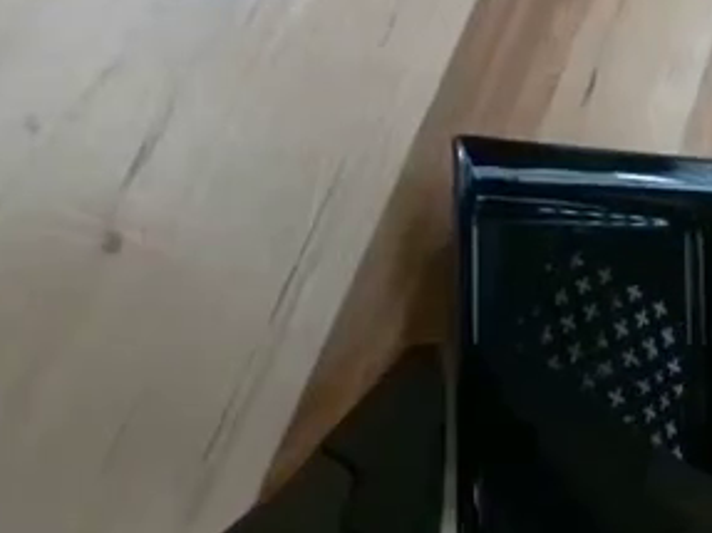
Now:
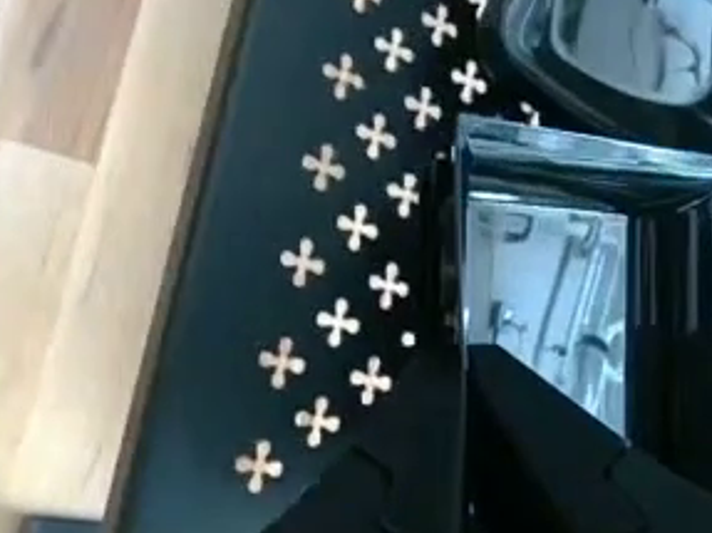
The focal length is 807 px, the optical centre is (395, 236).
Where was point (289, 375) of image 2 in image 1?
out of view
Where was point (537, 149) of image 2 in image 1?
moved
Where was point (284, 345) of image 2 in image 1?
out of view
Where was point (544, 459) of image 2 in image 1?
on the gripper
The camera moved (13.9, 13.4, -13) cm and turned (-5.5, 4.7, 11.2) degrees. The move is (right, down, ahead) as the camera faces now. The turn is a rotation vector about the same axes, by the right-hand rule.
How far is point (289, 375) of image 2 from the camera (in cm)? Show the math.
In image 1: out of view, so can't triangulate
Estimated depth: about 12.5 cm
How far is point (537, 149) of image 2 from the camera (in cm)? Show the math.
In image 1: it moved, so can't triangulate
Estimated depth: about 12.0 cm
